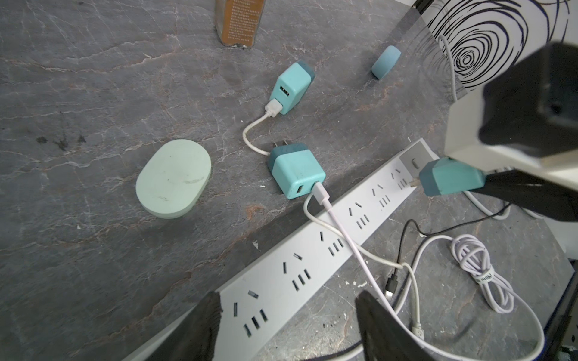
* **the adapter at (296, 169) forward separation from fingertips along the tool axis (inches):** 4.3
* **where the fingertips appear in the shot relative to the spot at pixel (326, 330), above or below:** above
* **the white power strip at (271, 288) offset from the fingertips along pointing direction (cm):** 3.4
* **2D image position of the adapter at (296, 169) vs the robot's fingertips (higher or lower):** higher
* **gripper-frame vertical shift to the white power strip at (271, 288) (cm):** down 3.9
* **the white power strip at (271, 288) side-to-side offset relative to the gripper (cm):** left 1.1
